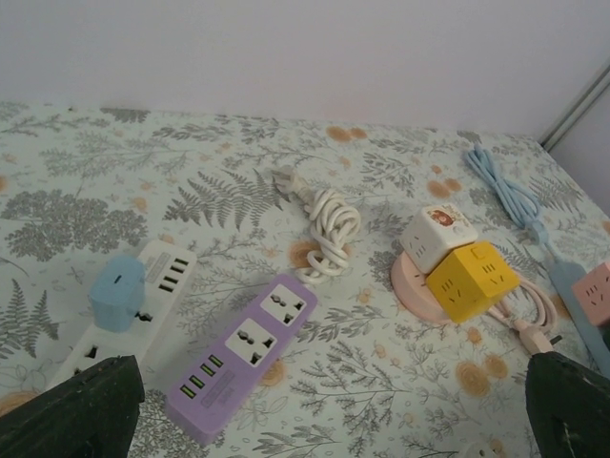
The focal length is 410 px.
Would the left arm have the shorter reach to the plug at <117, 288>, if arms stood at the photo's left and right edges?
Answer: yes
When the white cube at <440, 231> and the plug are slid together sideways, which edge of the white cube at <440, 231> makes contact, left or right?
Answer: left
Assuming the plug and the white cube at <440, 231> were identical in real size, which would cover more pixels, the white cube at <440, 231> or the plug?
Answer: the plug
From the camera's spot, on which side of the white cube at <440, 231> should I tell someone to look for the white power strip at <168, 261>, right or left?
Answer: left
After spinning the image a half circle, would the purple power strip at <213, 388> lie left or right of centre?
Answer: right
Compared with the spot now at the image centre, does the purple power strip at <213, 388> slip out of the picture earlier or later when the camera turns left?
Answer: later
